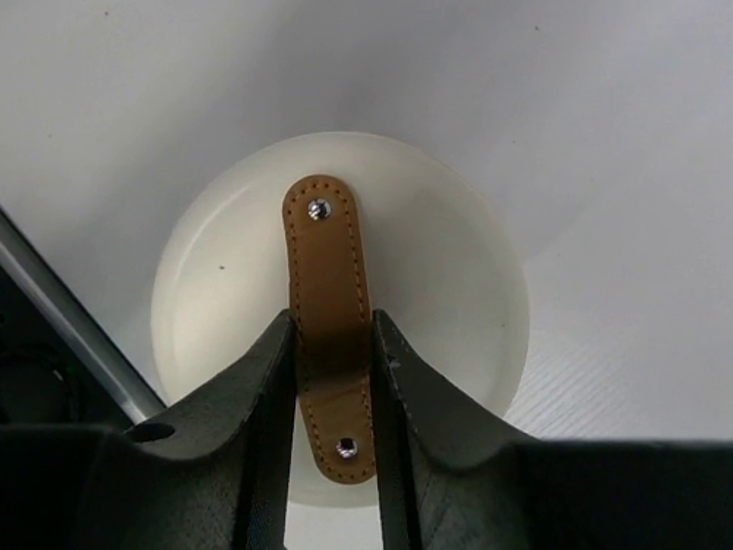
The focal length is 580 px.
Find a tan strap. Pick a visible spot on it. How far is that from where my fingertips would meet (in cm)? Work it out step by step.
Where the fingertips would meet: at (329, 317), depth ≈ 14.9 cm
Tan strap: at (329, 299), depth ≈ 14.0 cm
Forward = object depth - fingertip depth = 14.0 - 14.9 = -0.9 cm
Right of the fingertips ≈ 0.0 cm
Down from the fingertips ≈ -0.6 cm
Distance = √(forward² + right² + down²) = √((-0.9)² + 0.0² + (-0.6)²) = 1.1 cm
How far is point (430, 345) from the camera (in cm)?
15.8
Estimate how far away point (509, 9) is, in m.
0.30
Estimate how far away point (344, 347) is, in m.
0.14
